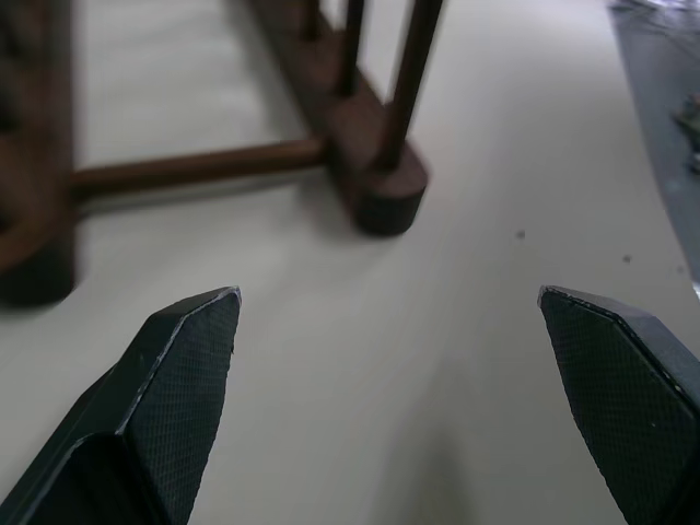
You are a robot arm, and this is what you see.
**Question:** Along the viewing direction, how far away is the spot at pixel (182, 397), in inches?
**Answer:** 3in

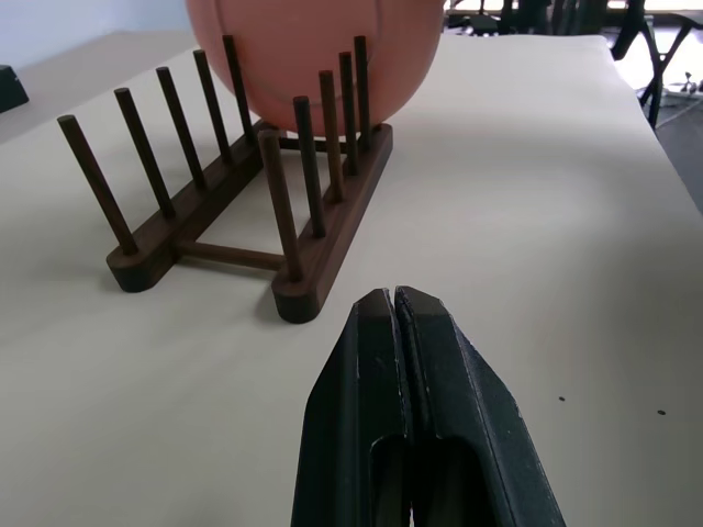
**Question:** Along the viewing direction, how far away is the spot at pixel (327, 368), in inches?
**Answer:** 3in

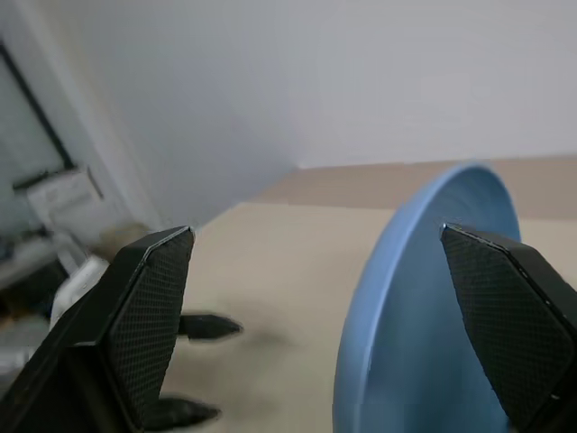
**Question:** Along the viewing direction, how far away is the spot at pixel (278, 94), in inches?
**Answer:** 33in

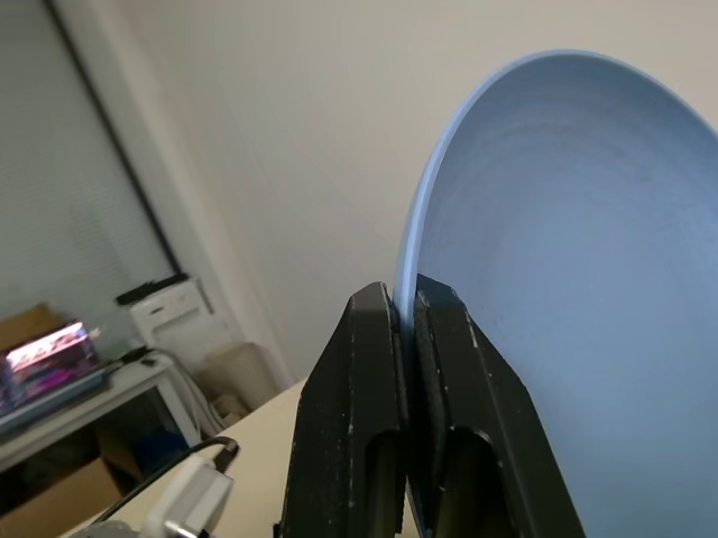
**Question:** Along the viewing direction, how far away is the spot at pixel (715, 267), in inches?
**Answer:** 7in

